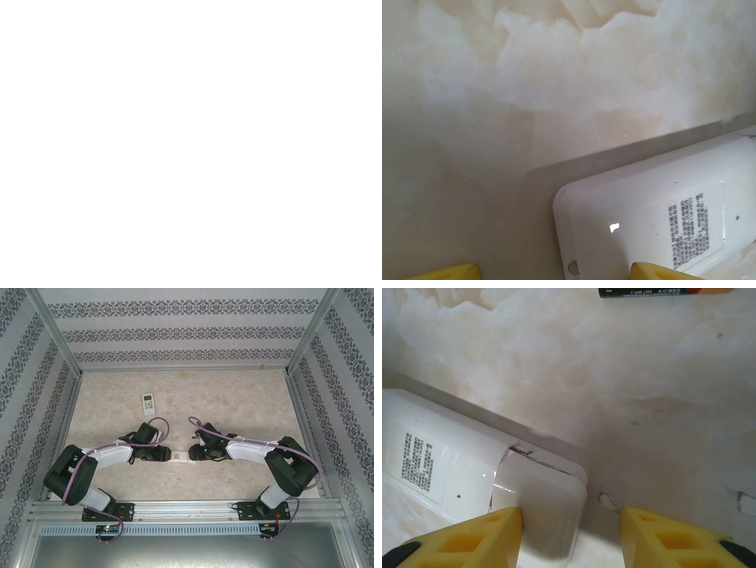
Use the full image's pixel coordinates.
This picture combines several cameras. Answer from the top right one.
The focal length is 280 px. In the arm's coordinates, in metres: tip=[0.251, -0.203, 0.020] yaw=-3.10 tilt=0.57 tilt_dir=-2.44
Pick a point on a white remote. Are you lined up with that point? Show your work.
White remote: at (649, 213)
Spot straight below the gripper: (542, 263)
Offset right in the image ~ 0.033 m
Offset up in the image ~ 0.020 m
Image right, in the arm's axes = (cos(yaw), sin(yaw)) = (cos(-3.10), sin(-3.10)) = (-0.999, -0.042)
Image up, in the arm's axes = (-sin(yaw), cos(yaw)) = (0.042, -0.999)
Move = offset right * image right + offset up * image up = 0.033 * (-0.999, -0.042) + 0.020 * (0.042, -0.999) = (-0.032, -0.021) m
New position = tip + move = (0.251, -0.203) + (-0.032, -0.021) = (0.219, -0.224) m
Distance to move = sqrt((-0.032)**2 + (-0.021)**2) = 0.038 m
Lined up (within 0.02 m)? 0.038 >= 0.02, so no
